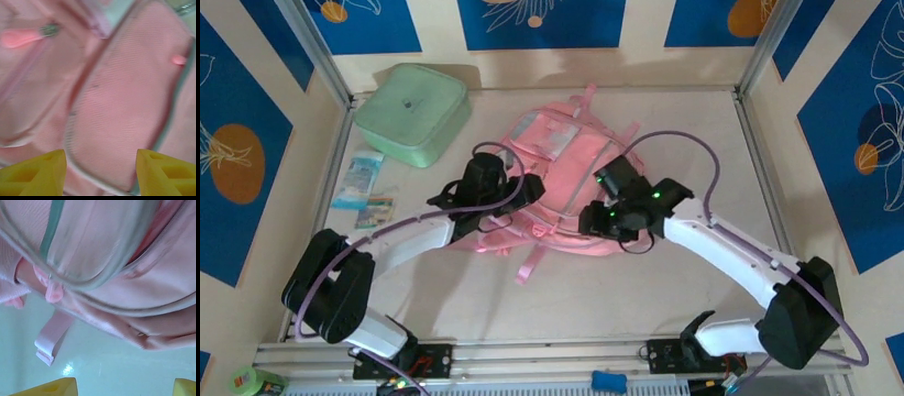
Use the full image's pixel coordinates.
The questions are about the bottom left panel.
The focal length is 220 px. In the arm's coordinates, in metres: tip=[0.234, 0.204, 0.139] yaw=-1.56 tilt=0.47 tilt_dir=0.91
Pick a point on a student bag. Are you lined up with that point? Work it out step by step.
Student bag: at (179, 272)
Where the gripper would land: (153, 350)
Gap right in the image ≈ 0.015 m
Gap up in the image ≈ 0.050 m
Image right, in the arm's axes = (cos(yaw), sin(yaw)) = (cos(-1.56), sin(-1.56)) = (0.011, -1.000)
Image up, in the arm's axes = (-sin(yaw), cos(yaw)) = (1.000, 0.011)
Move = gap right · image right + gap up · image up = 0.015 · (0.011, -1.000) + 0.050 · (1.000, 0.011) = (0.050, -0.014) m
Target = tip + move = (0.234, 0.204) + (0.050, -0.014) = (0.284, 0.190) m
Distance to move = √(0.050² + (-0.014)²) = 0.052 m
Lined up (within 0.02 m)? 0.052 ≥ 0.02, so no
